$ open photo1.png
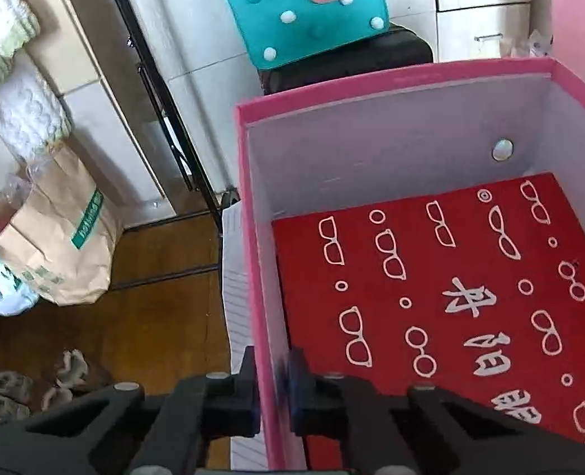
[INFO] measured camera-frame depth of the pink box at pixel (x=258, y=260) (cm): 15.6
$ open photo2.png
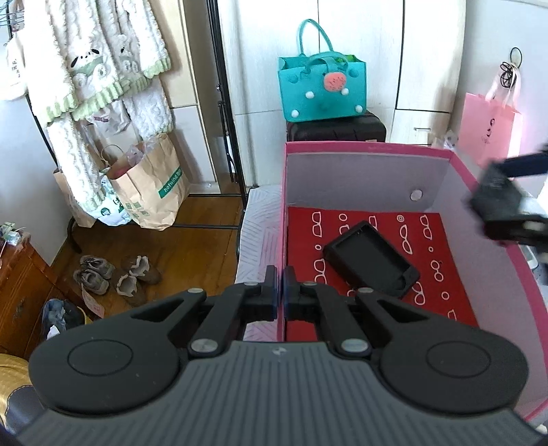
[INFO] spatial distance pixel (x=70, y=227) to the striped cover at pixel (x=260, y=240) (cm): 134.0
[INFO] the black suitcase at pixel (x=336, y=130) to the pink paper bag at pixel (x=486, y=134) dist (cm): 62.6
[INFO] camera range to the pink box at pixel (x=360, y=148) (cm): 26.4
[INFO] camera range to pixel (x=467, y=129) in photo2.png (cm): 82.1
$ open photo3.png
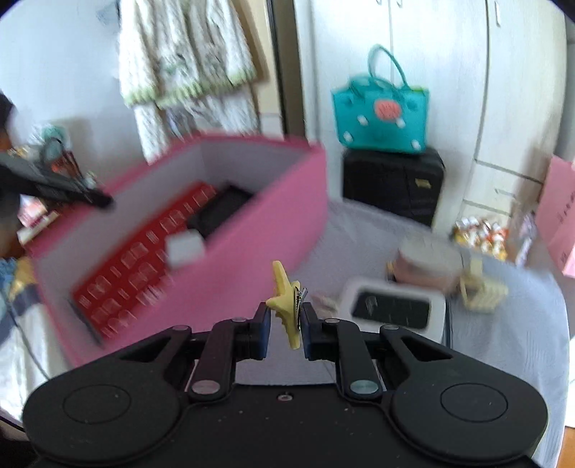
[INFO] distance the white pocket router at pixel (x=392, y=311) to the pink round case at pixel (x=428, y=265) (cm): 5.7
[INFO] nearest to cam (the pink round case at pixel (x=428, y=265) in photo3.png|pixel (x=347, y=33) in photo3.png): pink round case at pixel (x=428, y=265) in photo3.png
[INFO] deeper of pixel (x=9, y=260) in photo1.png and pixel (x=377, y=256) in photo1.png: pixel (x=9, y=260) in photo1.png
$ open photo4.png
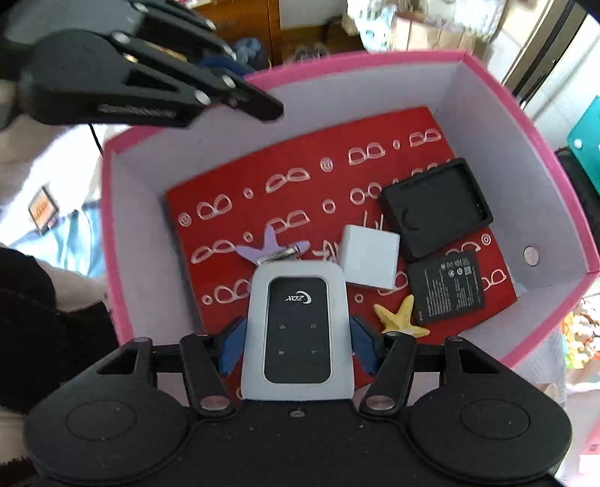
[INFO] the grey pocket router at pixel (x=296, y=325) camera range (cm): 13.4
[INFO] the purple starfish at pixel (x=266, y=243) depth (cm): 20.9
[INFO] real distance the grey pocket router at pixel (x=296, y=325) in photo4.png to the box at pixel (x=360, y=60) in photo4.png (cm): 17.6
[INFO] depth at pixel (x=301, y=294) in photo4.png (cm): 14.5
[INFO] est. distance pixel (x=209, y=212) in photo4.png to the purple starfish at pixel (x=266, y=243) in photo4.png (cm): 5.4
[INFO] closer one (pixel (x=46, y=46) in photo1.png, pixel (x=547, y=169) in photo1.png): pixel (x=547, y=169) in photo1.png
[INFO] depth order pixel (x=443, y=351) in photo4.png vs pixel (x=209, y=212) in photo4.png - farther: pixel (x=209, y=212) in photo4.png
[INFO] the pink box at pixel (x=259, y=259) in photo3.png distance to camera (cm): 21.3
